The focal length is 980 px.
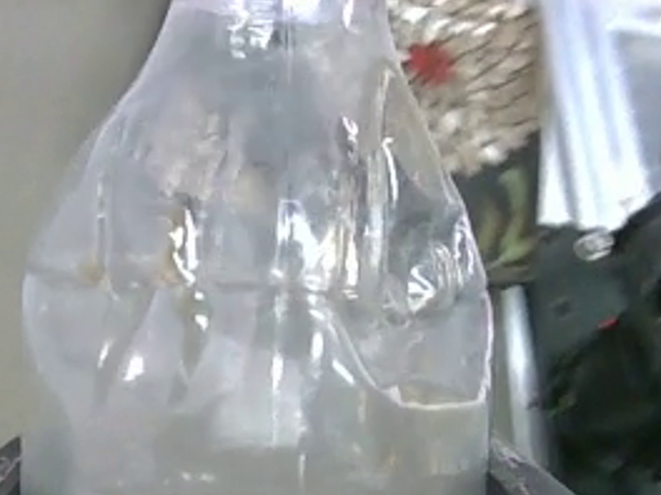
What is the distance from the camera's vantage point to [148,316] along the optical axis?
0.325 ft

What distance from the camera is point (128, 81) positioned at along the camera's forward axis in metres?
0.479

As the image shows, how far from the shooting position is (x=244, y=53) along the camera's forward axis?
0.110m

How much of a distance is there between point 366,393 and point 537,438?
1.155 ft

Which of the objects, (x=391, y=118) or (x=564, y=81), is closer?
(x=391, y=118)

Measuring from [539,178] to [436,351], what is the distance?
401 millimetres

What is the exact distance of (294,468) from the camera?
95mm

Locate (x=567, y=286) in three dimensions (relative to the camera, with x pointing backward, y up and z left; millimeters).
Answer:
(-468, -19, -110)

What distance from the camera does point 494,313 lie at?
1.521 feet

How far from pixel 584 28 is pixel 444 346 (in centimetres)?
51.9

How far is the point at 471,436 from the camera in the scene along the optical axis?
11.0 centimetres

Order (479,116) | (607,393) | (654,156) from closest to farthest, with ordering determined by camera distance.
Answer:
(607,393) < (479,116) < (654,156)

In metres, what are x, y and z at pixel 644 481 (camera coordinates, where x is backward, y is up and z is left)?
(-0.417, -0.099, -0.132)

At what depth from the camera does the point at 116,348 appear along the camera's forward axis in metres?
0.099

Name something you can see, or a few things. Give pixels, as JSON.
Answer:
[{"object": "slim clear bottle", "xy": [251, 381]}]

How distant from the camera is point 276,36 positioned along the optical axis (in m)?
0.111

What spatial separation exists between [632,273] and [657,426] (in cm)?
7.0

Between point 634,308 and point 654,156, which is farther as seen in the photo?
point 654,156
